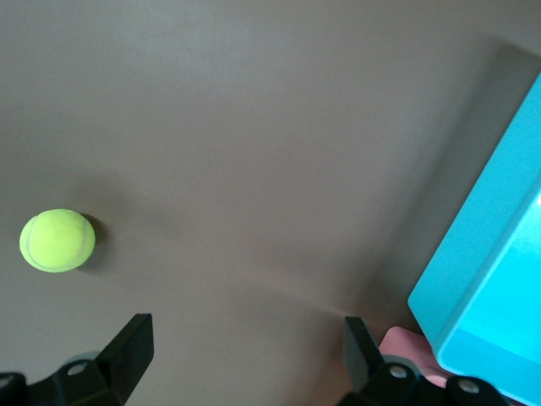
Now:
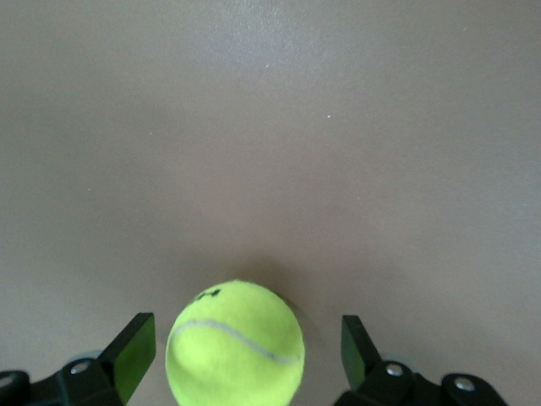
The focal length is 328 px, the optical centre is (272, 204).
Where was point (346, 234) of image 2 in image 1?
[168, 251]
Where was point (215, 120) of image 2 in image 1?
[94, 211]
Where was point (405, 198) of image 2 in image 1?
[189, 229]
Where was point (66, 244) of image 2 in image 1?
[36, 283]
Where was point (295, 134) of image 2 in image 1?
[132, 210]
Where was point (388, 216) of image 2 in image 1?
[184, 239]
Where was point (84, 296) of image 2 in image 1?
[52, 307]
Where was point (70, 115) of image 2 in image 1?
[22, 221]
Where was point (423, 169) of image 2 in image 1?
[194, 215]
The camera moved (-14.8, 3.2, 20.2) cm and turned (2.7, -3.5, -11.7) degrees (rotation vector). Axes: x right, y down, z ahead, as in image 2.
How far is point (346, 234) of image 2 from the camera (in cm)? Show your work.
In image 1: (168, 251)
Lens distortion: small
With the camera's turn undone = (168, 251) rotated by (-2.7, 3.5, 11.7) degrees = (180, 246)
Disparity in x = 180 - 346 = -166 px
Pixels from centre = 180 - 272 = -92 px
Depth = (focal length * move right - pixels from centre * move ahead) / disparity = (328 * (-14.8) - (-92) * 20.2) / (-166) = (-4854.4 - (-1858.4)) / (-166) = -2996 / (-166) = 18.0 cm
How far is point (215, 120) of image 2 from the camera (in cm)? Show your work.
In image 1: (94, 211)
Lens distortion: small
With the camera's turn undone = (94, 211) rotated by (-2.7, 3.5, 11.7) degrees = (120, 193)
Disparity in x = 120 - 215 = -95 px
Pixels from centre = 120 - 272 = -152 px
Depth = (focal length * move right - pixels from centre * move ahead) / disparity = (328 * (-14.8) - (-152) * 20.2) / (-95) = (-4854.4 - (-3070.4)) / (-95) = -1784 / (-95) = 18.8 cm
